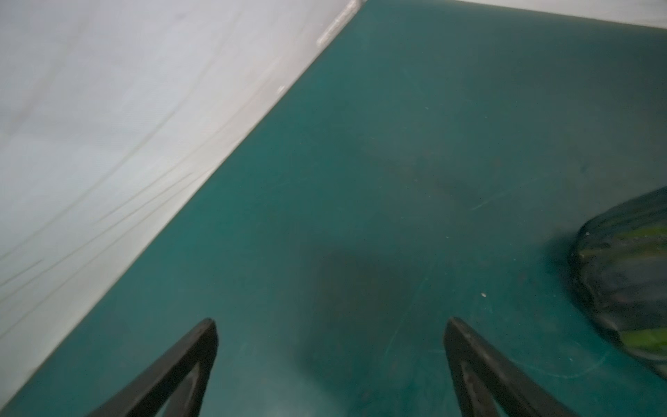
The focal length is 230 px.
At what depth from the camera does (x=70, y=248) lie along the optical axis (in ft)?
0.685

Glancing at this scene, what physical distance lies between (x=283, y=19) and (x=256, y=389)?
0.383 metres

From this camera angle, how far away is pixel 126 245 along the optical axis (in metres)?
0.250

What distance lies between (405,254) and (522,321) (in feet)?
0.282

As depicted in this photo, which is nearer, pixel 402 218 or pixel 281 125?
pixel 402 218

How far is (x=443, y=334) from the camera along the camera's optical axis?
0.164m

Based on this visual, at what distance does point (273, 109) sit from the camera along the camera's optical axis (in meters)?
0.300

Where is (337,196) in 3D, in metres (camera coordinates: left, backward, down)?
(-0.007, -0.227, -0.004)

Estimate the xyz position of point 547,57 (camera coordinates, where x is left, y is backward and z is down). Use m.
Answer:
(-0.262, -0.279, -0.162)

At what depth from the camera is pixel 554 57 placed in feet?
0.912

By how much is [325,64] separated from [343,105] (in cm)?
8.8

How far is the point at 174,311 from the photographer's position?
0.643ft

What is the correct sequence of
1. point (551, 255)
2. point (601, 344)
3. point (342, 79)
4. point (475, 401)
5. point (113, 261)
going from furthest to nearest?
point (342, 79), point (113, 261), point (551, 255), point (601, 344), point (475, 401)

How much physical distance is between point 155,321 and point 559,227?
33.8cm

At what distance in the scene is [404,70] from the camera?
0.302 m

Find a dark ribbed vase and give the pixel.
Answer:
[628, 289]

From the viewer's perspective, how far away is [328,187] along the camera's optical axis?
0.233 metres

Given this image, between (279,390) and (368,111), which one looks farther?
(368,111)
